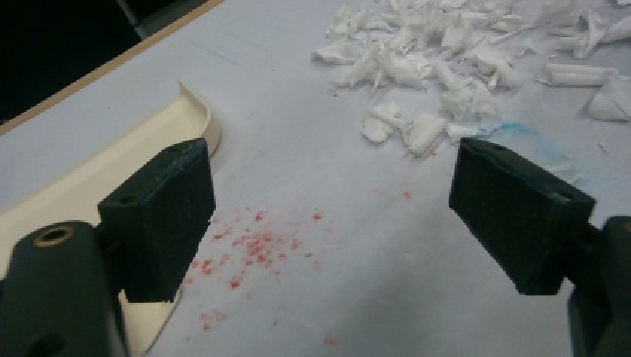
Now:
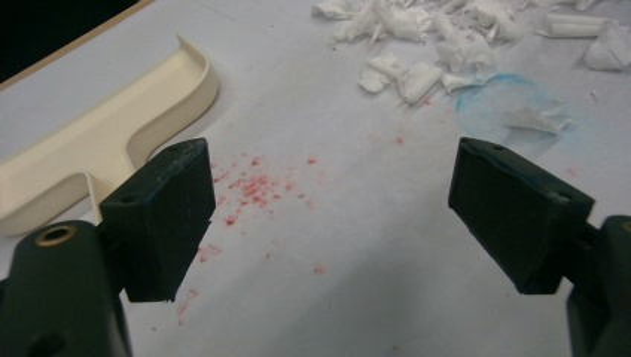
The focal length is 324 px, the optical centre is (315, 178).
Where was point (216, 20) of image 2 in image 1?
[217, 63]
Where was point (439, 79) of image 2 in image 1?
[444, 129]
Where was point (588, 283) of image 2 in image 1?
on the gripper
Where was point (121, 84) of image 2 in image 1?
[122, 129]
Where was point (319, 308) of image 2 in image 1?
out of view
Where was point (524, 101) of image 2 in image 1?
[532, 153]
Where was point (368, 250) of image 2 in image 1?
[380, 318]
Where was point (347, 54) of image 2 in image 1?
[349, 101]
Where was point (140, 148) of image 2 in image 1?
hidden
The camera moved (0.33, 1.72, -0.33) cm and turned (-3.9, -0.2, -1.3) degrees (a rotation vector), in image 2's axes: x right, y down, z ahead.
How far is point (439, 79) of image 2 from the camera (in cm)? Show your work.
In image 1: (444, 129)
Lens distortion: small
Corrected for the turn = (444, 129) rotated by (3.9, 0.2, 1.3) degrees = (448, 109)
Disparity in y = 109 - 79 = 30 px
Pixels from centre = 109 - 178 = -69 px
Depth = (focal length * move down - pixels from centre * move ahead) / disparity = (324 * 1.72 - (-69) * (-0.33)) / 30 = (557.28 - 22.77) / 30 = 534.51 / 30 = 17.8 cm
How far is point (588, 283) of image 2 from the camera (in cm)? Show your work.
In image 1: it moves with the camera, so can't triangulate
Estimated depth ≈ 6.4 cm
